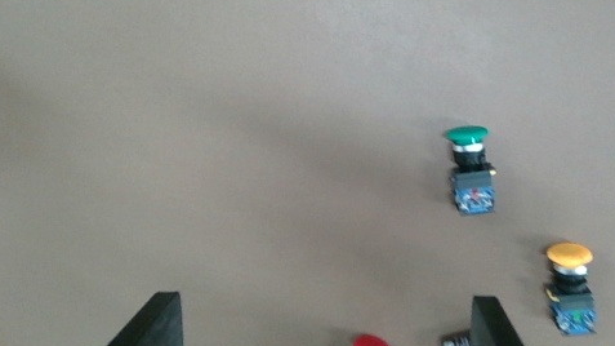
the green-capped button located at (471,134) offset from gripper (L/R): Right by 11.0 centimetres
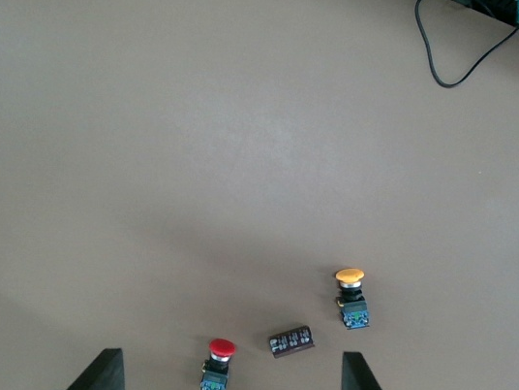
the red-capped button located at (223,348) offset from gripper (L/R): Left by 4.0 centimetres
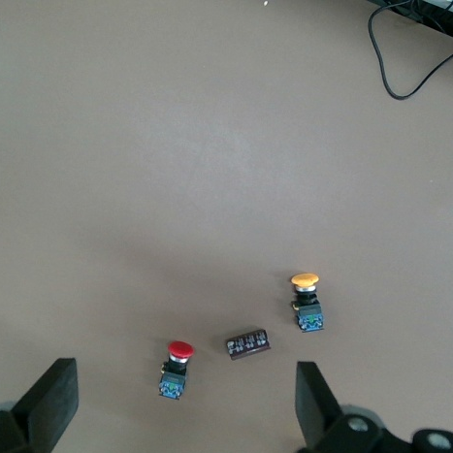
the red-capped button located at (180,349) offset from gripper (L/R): Left by 3.6 centimetres
